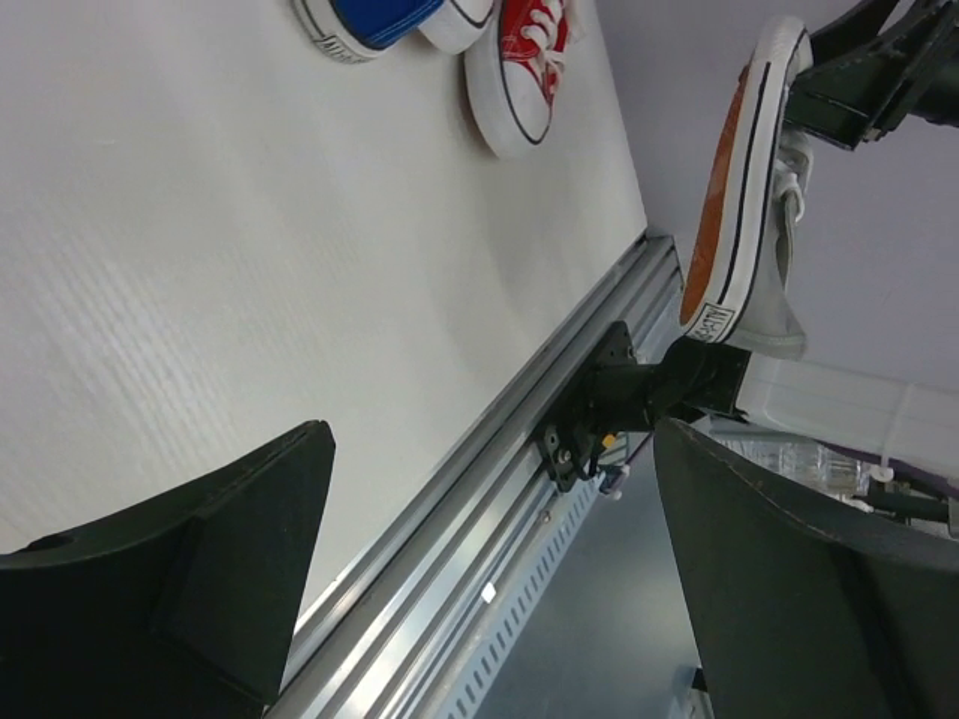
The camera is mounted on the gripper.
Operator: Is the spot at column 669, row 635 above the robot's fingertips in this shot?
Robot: no
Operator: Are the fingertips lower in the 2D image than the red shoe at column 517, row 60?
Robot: yes
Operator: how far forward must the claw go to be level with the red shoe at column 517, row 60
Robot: 0.336 meters
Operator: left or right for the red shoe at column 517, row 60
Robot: right
